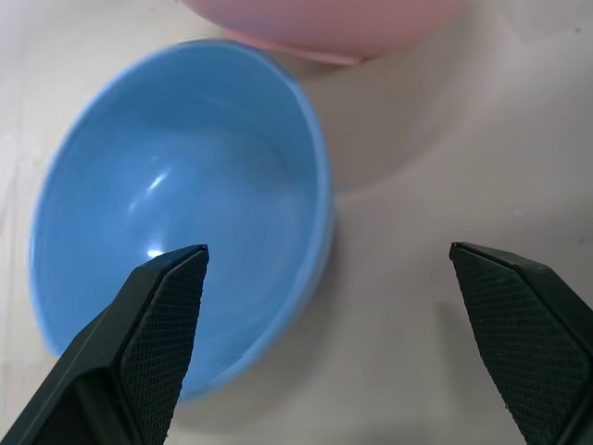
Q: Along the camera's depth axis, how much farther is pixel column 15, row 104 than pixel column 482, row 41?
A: 15.1cm
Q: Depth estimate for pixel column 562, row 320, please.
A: 6.3cm
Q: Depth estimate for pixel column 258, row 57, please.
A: 13.0cm
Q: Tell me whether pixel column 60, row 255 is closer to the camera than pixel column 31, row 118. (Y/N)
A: Y
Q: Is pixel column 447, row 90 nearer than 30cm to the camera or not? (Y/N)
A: Y
